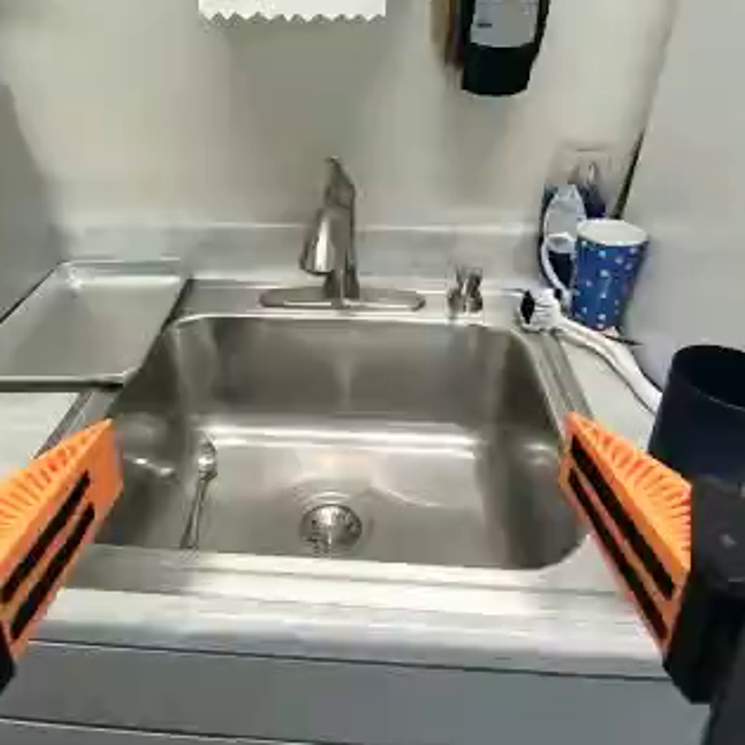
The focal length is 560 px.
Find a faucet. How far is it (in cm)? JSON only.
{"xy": [329, 232], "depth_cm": 64.3}
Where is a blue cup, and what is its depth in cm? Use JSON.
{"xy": [609, 244], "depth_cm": 73.3}
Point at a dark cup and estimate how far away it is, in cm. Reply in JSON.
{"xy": [724, 407], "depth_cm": 42.9}
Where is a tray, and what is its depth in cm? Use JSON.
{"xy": [88, 325], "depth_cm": 81.5}
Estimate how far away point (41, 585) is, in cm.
13.7
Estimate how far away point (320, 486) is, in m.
0.84
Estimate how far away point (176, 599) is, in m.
0.48
